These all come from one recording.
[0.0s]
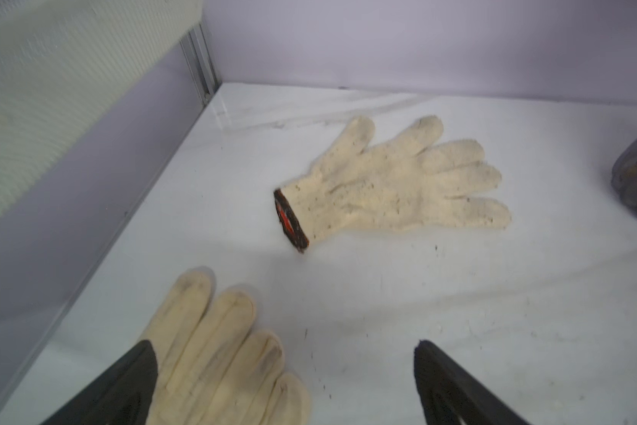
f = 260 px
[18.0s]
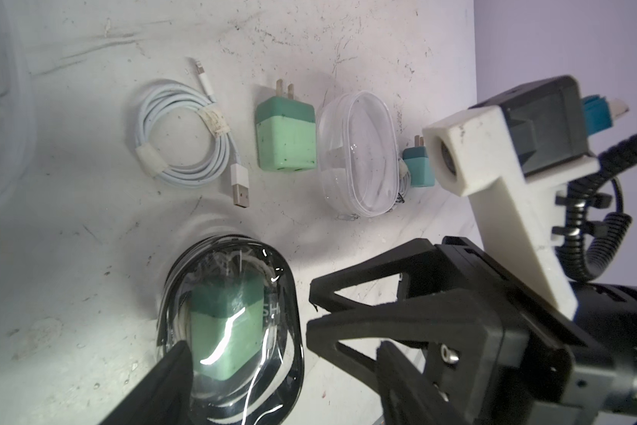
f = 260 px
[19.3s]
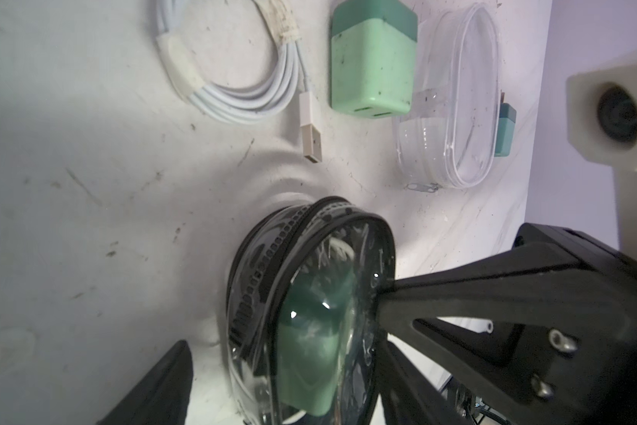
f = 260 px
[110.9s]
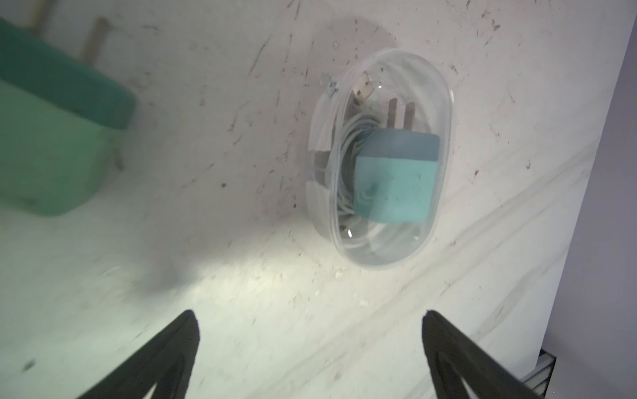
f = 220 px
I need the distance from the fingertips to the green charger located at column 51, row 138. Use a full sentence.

From the fingertips, the distance to the green charger located at column 51, row 138 comes to 108 millimeters.

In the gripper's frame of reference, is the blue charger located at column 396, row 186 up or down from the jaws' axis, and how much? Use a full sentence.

Relative to where the jaws point in the wrist view, the blue charger located at column 396, row 186 is 41 millimeters up.

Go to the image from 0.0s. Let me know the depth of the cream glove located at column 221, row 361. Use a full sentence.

The cream glove located at column 221, row 361 sits 183 millimeters from the camera.

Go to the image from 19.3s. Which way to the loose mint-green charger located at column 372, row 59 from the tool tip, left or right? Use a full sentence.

The loose mint-green charger located at column 372, row 59 lies to the gripper's right.

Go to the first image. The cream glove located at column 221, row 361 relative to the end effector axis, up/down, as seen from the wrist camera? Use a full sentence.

Measured in the wrist cam image, the cream glove located at column 221, row 361's vertical distance from the end effector's aim line is 84 millimeters down.

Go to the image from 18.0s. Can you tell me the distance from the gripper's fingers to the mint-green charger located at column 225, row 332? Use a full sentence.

The mint-green charger located at column 225, row 332 sits 47 millimeters from the gripper's fingertips.

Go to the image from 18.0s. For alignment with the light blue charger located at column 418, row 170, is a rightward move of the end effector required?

Yes.

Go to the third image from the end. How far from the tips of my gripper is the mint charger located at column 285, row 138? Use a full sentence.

The separation between the fingertips and the mint charger located at column 285, row 138 measures 127 millimeters.

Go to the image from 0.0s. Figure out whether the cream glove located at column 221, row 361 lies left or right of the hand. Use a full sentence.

To grasp the cream glove located at column 221, row 361, the jaws have to slide left.

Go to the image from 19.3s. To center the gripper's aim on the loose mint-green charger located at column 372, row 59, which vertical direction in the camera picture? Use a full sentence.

To be aimed dead at the loose mint-green charger located at column 372, row 59, I should move in my camera view up.

